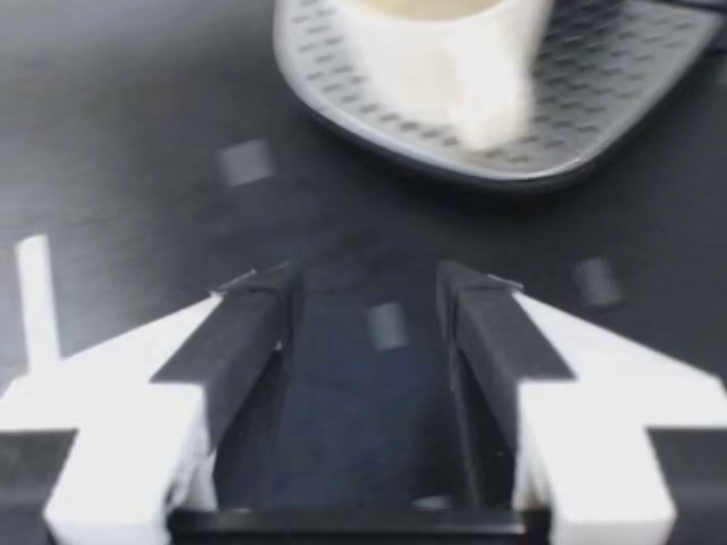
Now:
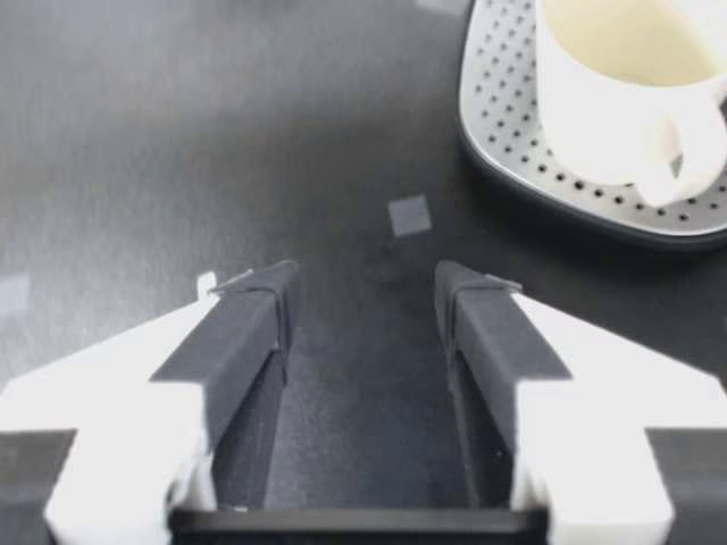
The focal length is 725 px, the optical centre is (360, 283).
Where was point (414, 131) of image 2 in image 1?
[248, 67]
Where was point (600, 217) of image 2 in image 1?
[431, 162]
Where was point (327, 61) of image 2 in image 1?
out of view
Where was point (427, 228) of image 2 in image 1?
[263, 178]
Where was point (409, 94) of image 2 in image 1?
[243, 25]
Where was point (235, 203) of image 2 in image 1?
[57, 160]
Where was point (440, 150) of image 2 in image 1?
[276, 88]
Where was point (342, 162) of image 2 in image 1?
[171, 108]
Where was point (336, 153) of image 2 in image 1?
[165, 97]
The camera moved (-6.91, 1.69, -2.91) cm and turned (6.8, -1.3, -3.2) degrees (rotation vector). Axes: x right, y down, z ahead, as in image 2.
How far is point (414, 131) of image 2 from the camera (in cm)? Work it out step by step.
In image 1: (248, 67)
Lens distortion: small
Without the rotation = (248, 67) rotated by (-6.8, 1.3, 3.2) degrees = (277, 153)
Shift in x = 277 - 414 = -137 px
Pixels from centre = 277 - 360 = -83 px
Depth = (focal length * move right - pixels from centre * move ahead) / shift = (725 * (-6.91) - (-83) * (-2.91)) / (-137) = (-5009.75 - 241.53) / (-137) = -5251.28 / (-137) = 38.3 cm
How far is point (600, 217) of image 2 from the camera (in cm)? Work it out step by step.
In image 1: (431, 162)
Lens distortion: small
Without the rotation = (431, 162) rotated by (-6.8, 1.3, 3.2) degrees = (451, 253)
Shift in x = 451 - 600 = -149 px
Pixels from centre = 451 - 360 = 91 px
Depth = (focal length * move right - pixels from centre * move ahead) / shift = (725 * (-6.91) - 91 * (-2.91)) / (-149) = (-5009.75 - (-264.81)) / (-149) = -4744.94 / (-149) = 31.8 cm
